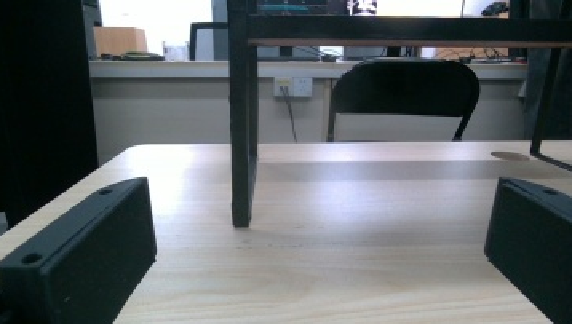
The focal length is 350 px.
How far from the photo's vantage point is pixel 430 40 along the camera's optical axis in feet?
0.775

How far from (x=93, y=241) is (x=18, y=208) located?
4.616 feet

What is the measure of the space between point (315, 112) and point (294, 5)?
60.9 cm

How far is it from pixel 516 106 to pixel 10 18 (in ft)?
6.421

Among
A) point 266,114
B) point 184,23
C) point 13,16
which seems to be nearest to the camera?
point 13,16

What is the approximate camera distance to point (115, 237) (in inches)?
3.08

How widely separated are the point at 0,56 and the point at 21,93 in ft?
0.413

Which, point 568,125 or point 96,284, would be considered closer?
point 96,284

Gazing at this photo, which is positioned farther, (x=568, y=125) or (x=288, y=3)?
(x=288, y=3)

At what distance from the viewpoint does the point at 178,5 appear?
3.400 metres

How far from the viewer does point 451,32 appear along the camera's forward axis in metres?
0.234

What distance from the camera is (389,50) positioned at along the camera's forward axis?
6.194 ft

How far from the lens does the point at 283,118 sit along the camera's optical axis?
1.550 metres

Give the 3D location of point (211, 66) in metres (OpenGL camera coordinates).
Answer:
(-0.305, 0.394, -1.431)

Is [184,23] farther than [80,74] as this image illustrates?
Yes

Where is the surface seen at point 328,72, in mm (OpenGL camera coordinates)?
(185, 391, -1528)

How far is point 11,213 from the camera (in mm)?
1168

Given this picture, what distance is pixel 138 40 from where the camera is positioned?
3.460m

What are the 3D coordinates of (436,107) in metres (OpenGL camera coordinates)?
(0.410, 0.147, -0.946)

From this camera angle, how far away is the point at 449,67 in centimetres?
91.2

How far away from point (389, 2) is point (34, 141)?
1.666 metres

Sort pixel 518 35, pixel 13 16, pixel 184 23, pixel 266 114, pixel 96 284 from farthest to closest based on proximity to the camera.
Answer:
pixel 184 23
pixel 266 114
pixel 13 16
pixel 518 35
pixel 96 284

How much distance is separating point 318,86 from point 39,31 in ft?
3.450
